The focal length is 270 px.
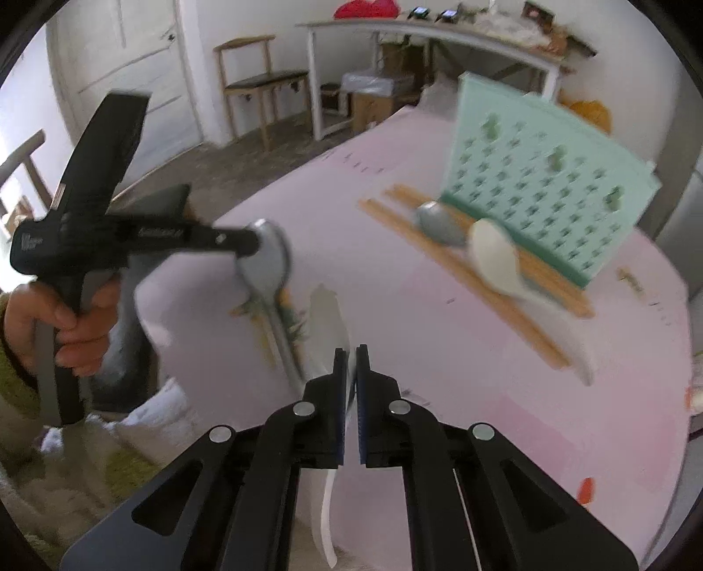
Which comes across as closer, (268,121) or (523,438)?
(523,438)

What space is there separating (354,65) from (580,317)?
2329mm

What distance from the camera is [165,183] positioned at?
1.222 m

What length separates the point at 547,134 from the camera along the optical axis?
0.438ft

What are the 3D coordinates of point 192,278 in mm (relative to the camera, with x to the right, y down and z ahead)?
(-144, -10, 217)

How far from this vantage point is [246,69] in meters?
1.157

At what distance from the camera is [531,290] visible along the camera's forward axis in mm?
206

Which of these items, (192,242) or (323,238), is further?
(323,238)

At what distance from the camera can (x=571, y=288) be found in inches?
7.64

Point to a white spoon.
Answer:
(327, 316)

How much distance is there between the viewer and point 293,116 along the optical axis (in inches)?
65.21

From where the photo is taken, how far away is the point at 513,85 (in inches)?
43.14

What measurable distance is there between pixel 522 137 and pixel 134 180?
2001 millimetres

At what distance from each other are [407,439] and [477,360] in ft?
0.422

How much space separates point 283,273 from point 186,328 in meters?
0.094

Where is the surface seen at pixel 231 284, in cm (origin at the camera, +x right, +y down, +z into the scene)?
(-10.0, -0.4, 21.3)

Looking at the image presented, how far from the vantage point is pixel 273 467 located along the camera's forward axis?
5.3 centimetres

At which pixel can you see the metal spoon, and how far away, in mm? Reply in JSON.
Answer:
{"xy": [268, 263], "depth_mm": 220}
